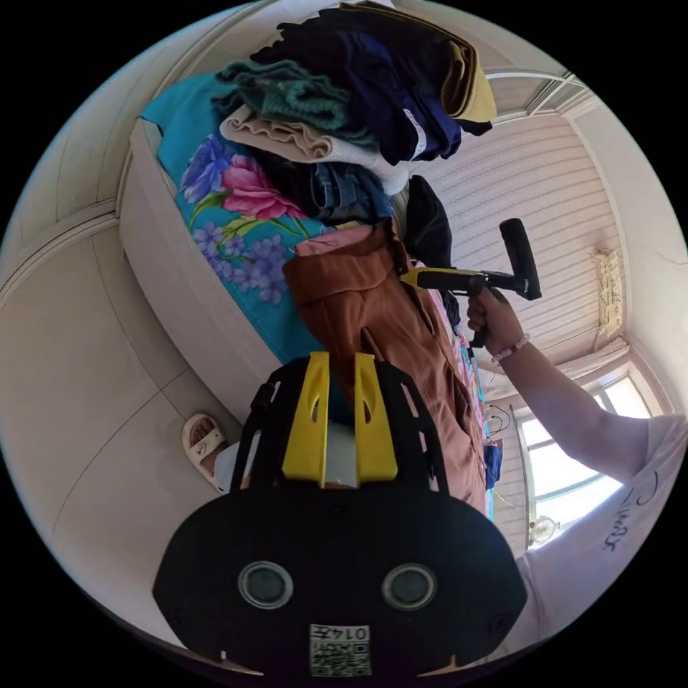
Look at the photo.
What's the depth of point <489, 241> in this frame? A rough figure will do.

It's 157 cm away.

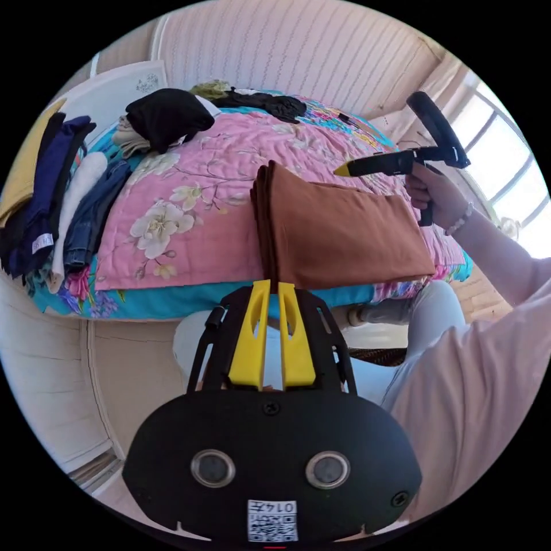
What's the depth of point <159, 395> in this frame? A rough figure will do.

It's 60 cm away.

